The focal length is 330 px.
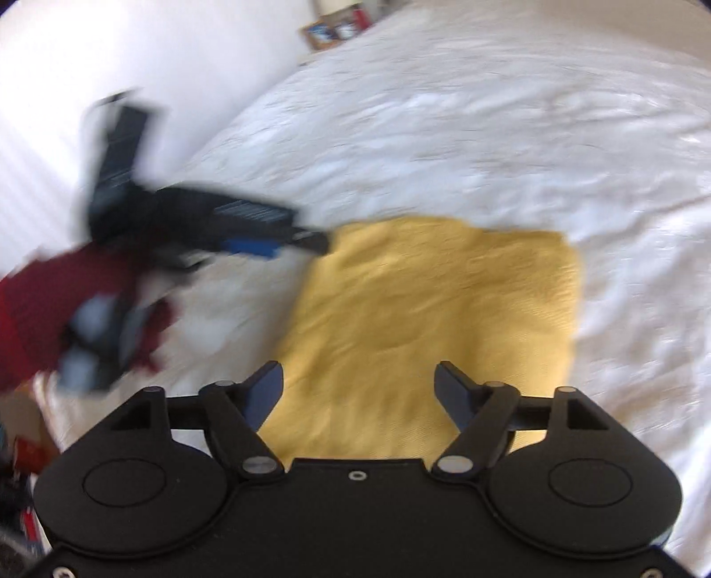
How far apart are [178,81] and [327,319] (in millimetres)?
1379

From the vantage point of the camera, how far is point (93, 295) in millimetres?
131

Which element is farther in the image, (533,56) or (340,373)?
(533,56)

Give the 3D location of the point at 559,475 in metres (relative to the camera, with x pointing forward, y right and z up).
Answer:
(0.047, 0.038, -0.035)

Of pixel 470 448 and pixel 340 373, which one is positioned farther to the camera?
pixel 340 373

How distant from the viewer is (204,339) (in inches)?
12.31

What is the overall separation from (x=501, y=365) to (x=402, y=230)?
15.1 cm

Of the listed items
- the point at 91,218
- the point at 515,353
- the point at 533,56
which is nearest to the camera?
the point at 91,218

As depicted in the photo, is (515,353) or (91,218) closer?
(91,218)

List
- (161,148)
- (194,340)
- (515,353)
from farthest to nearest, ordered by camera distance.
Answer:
(161,148), (194,340), (515,353)

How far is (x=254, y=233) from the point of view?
168mm

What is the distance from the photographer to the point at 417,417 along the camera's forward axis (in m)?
0.189

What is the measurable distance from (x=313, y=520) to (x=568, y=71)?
61.6cm

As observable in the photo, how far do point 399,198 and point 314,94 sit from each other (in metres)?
0.492

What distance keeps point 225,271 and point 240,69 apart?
4.544ft

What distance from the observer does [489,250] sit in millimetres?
240

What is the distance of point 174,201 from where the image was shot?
5.66 inches

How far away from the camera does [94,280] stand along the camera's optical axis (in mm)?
131

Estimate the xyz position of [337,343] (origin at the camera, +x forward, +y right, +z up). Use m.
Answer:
(0.246, -0.017, -0.039)

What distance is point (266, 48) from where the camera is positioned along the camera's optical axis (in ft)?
4.114

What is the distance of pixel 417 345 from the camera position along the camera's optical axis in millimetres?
218

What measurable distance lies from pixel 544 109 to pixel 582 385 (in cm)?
34.2

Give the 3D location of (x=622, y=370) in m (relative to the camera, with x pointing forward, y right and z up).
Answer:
(0.152, 0.162, -0.048)
